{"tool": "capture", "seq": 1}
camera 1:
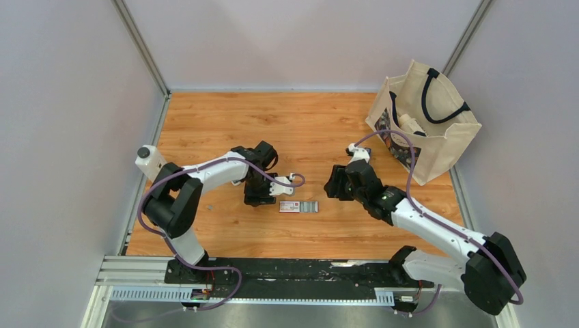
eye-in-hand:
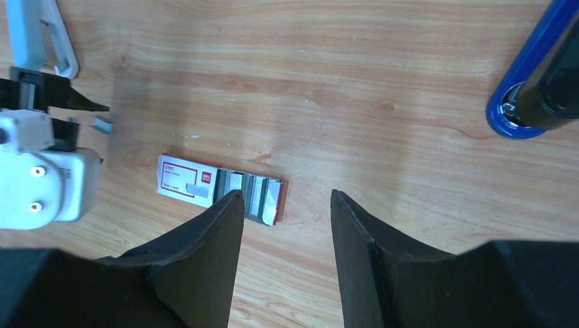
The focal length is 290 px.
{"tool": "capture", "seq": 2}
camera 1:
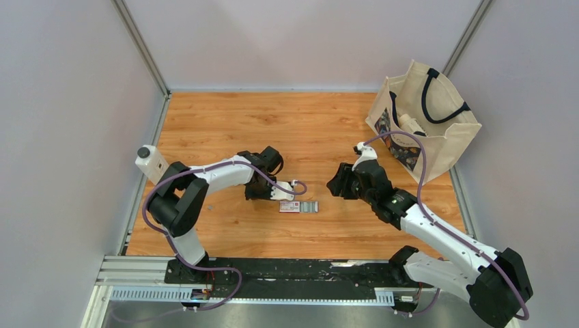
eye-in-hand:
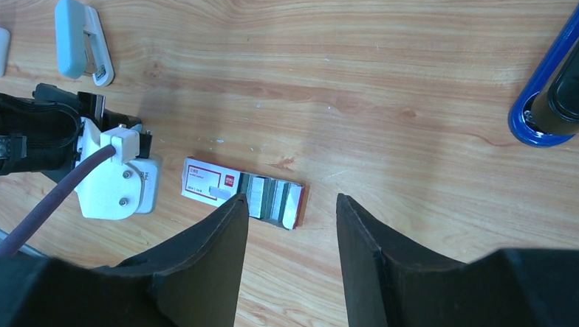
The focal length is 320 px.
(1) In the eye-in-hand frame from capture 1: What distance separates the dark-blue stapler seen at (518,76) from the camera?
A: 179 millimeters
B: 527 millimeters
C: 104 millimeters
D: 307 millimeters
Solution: A
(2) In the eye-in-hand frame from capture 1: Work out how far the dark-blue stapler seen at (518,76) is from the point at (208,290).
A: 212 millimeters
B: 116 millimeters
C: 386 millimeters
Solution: A
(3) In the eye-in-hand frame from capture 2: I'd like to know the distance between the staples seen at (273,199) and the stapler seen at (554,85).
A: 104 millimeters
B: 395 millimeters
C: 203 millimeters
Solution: C
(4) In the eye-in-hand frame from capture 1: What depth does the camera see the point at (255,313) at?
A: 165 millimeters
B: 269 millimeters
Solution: B
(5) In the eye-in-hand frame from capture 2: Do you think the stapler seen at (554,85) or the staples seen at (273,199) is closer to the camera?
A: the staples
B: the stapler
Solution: B
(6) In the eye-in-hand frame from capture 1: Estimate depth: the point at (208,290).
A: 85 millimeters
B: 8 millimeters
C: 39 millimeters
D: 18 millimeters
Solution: A
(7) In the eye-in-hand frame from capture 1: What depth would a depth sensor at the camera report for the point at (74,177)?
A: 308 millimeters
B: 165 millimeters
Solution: B
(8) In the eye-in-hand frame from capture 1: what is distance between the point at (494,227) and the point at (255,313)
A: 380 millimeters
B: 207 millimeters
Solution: B
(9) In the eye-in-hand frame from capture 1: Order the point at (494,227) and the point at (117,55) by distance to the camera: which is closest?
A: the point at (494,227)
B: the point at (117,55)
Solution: A
